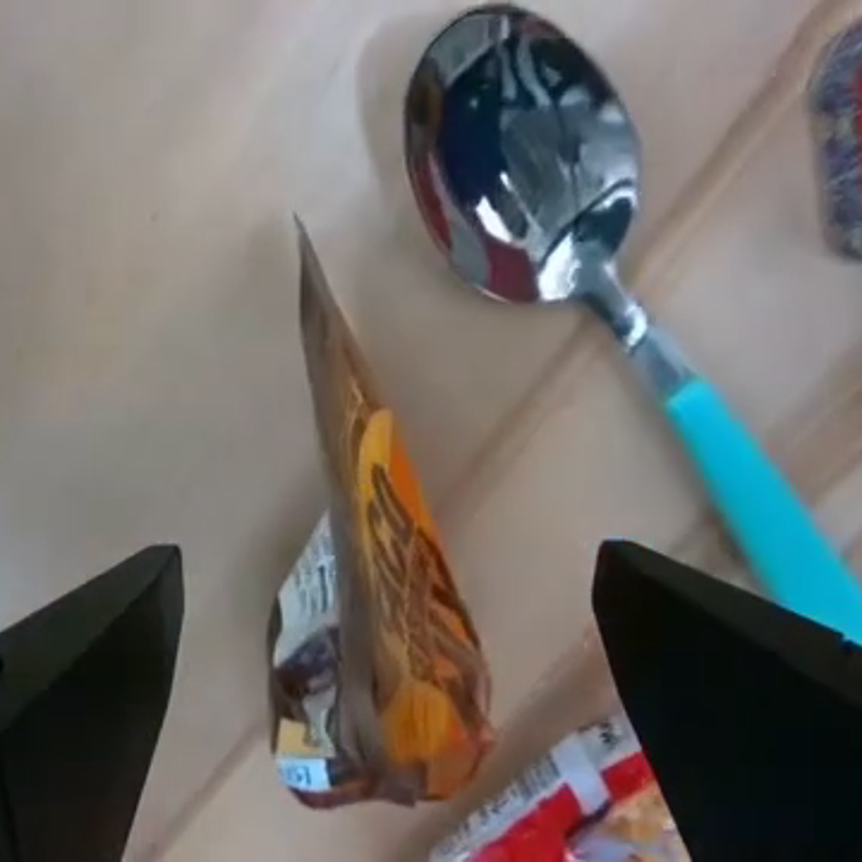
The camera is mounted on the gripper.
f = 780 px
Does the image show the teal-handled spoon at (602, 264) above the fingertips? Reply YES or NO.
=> YES.
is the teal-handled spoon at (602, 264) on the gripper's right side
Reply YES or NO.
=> YES.
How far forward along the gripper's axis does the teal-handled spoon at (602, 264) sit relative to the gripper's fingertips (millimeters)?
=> 44 mm.
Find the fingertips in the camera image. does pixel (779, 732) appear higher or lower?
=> Pixel (779, 732) is lower in the camera image.
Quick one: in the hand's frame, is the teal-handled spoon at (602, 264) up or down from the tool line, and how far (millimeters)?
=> Looks like 37 mm up.
